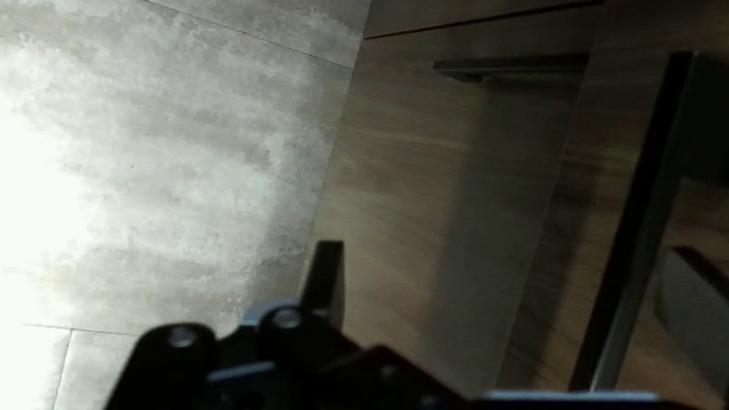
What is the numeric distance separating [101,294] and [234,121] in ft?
1.022

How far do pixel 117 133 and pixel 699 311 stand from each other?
81.3 centimetres

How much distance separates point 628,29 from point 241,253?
76.6 centimetres

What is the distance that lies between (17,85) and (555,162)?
0.691 m

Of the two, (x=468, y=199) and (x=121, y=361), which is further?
(x=121, y=361)

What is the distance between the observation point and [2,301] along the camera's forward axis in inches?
31.97

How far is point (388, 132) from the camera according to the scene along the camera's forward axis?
2.215 feet

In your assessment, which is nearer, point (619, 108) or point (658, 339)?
point (658, 339)

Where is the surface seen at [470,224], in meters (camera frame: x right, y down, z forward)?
(0.088, 0.016, 0.485)

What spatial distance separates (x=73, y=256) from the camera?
83.2 centimetres

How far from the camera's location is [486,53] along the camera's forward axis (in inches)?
20.20

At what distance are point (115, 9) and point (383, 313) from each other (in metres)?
0.544

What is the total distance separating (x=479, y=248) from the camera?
1.531 feet

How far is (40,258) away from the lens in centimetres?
81.8

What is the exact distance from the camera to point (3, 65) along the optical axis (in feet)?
2.488

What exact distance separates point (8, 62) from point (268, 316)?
2.620 ft

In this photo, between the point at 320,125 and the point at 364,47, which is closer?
the point at 364,47

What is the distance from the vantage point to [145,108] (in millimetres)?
828

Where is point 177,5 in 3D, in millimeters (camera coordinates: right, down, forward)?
(-256, -274, 818)

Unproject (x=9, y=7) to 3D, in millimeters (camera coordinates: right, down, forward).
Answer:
(-440, -245, 748)

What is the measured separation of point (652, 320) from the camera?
0.630ft

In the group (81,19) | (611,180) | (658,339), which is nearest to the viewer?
(658,339)

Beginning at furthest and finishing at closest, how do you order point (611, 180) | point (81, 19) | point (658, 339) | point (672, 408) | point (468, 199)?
point (81, 19), point (468, 199), point (611, 180), point (658, 339), point (672, 408)
